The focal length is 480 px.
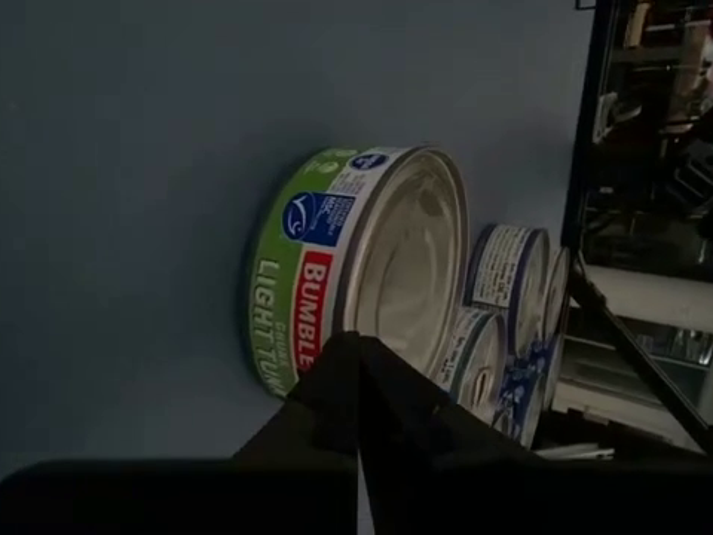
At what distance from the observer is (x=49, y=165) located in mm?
86

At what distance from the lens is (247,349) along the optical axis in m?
0.147

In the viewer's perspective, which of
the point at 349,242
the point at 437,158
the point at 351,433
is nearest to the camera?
the point at 351,433

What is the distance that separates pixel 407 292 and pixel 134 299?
3.48 inches

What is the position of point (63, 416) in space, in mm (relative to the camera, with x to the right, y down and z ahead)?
(-63, 32, 98)

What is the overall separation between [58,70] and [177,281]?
53 millimetres

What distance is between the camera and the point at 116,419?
11.0 centimetres

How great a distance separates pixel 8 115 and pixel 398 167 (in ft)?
0.297

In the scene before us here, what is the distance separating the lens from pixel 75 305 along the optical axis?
95 millimetres

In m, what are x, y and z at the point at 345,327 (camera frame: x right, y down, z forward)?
(-0.003, 0.016, 0.127)

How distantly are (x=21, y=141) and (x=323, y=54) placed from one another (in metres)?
0.094

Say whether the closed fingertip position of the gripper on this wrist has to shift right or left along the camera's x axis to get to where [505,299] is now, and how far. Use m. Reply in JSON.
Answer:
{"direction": "right", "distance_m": 0.087}

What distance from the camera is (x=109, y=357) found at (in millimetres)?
105

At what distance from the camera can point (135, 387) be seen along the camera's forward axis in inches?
4.44

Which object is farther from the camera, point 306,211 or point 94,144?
point 306,211

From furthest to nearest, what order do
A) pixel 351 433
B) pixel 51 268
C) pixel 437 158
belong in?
pixel 437 158, pixel 51 268, pixel 351 433

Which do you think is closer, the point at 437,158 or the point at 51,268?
the point at 51,268

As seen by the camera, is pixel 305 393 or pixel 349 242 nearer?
pixel 305 393

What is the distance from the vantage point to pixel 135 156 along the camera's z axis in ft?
0.330

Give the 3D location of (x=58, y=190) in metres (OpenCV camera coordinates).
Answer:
(-0.058, -0.015, 0.088)

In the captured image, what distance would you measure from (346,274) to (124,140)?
0.061 m

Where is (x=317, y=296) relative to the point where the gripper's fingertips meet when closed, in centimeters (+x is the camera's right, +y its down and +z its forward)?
(-1.1, -1.2, 1.6)

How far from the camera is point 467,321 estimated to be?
241 mm

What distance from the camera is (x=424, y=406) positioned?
71 millimetres

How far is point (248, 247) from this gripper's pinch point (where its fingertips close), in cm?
5.0

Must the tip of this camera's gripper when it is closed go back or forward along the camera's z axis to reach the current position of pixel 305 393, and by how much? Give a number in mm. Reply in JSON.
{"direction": "back", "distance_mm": 37}

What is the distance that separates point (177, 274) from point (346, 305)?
0.044 m
